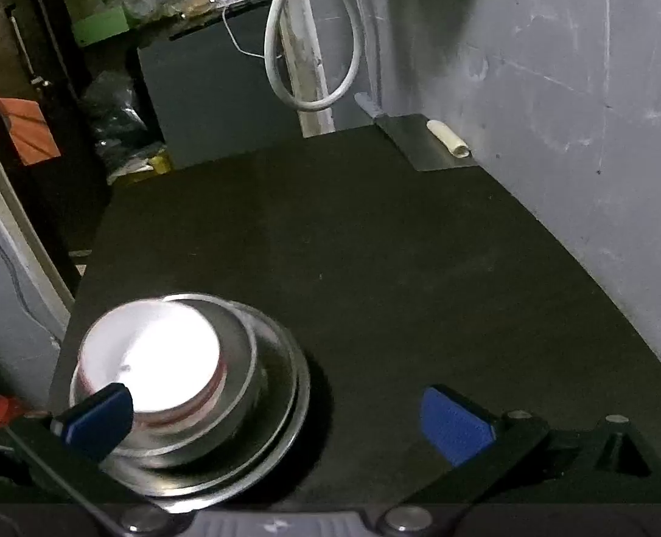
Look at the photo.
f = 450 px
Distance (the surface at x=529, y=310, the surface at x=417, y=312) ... 0.09 m
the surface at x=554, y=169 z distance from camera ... 0.38 m
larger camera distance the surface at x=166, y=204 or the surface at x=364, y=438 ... the surface at x=166, y=204
